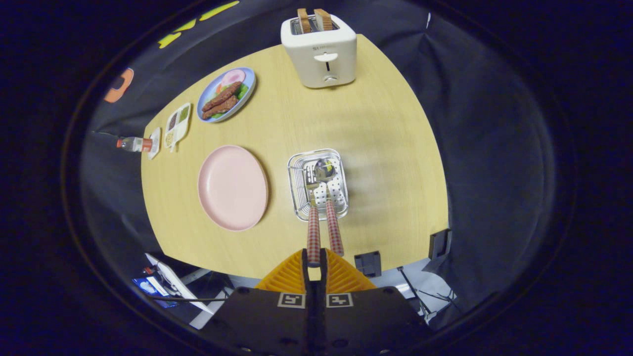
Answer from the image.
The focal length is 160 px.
Input: Is pixel (350, 111) in excess of 70 centimetres from the lens?
Output: no
Input: depth from camera for the fork at (313, 237)
Answer in cm.
Output: about 14.5 centimetres
Input: How far does pixel (336, 286) lie from the point of view of this shot? Answer in cm.
Output: about 7.8 centimetres
Input: The wooden table at (385, 163) — depth? Answer in cm.
Output: about 30.3 centimetres
Input: How far away from the viewer does the pink plate at (232, 188) sit? Answer in cm.
Output: about 33.4 centimetres
Input: What is the depth value of pixel (288, 201)? Answer in cm.
Output: about 32.6 centimetres
Input: Along the viewing direction, how far away is pixel (217, 97)? Answer in cm.
Output: about 29.7 centimetres
Input: Find the distance between pixel (269, 248) and the camera. Answer in cm.
Output: about 32.3 centimetres
